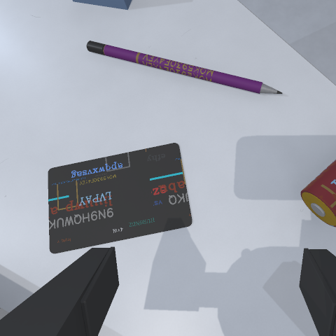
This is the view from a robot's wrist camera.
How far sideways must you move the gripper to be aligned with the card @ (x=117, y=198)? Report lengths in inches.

My estimate is 2.2 inches left.

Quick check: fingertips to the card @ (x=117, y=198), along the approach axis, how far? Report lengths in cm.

Roughly 7.4 centimeters.

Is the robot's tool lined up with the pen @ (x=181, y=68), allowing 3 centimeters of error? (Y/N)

N

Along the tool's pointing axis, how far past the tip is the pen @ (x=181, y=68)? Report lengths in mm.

119 millimeters.

